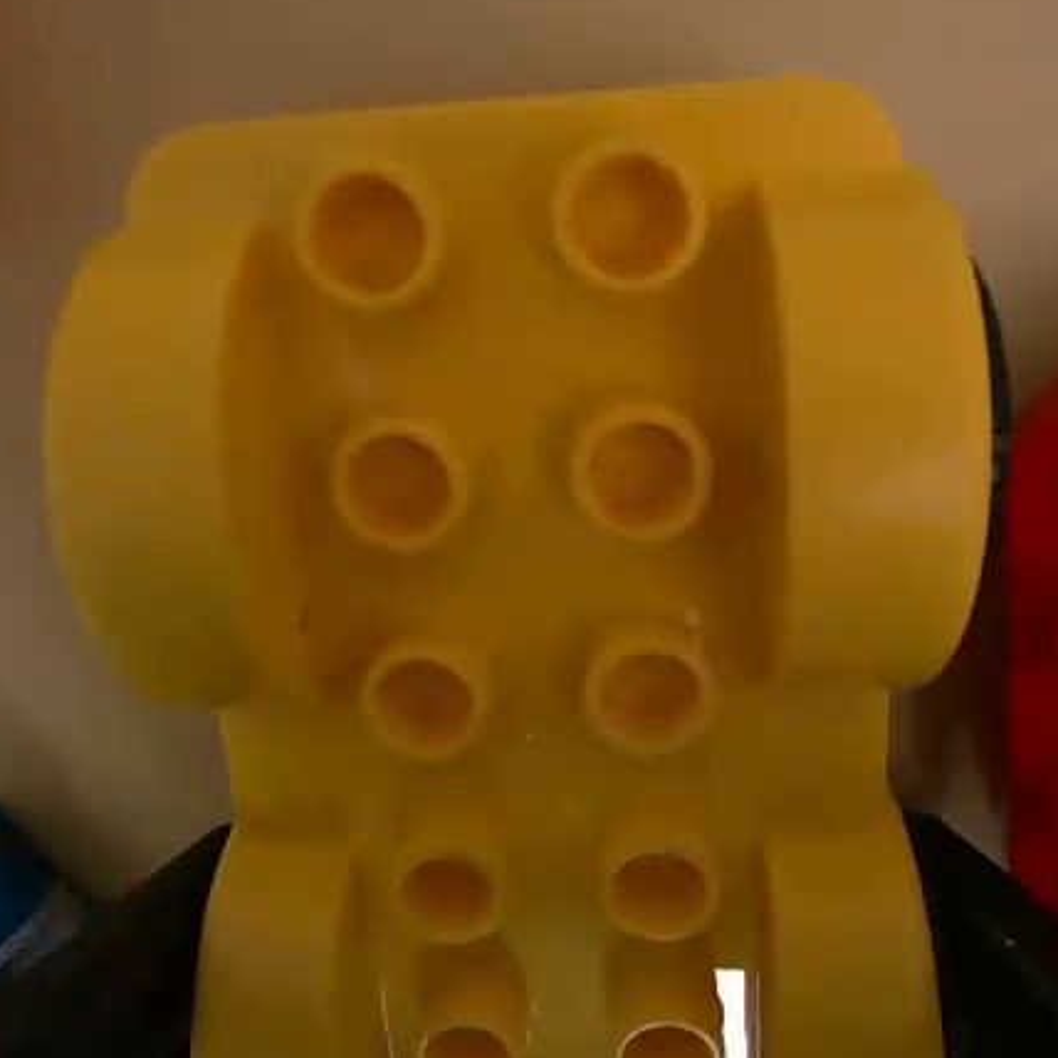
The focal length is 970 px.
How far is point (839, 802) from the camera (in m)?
0.070
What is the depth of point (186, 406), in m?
0.054
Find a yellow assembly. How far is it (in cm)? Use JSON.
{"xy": [522, 453], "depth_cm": 6.2}
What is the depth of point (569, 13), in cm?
7.7
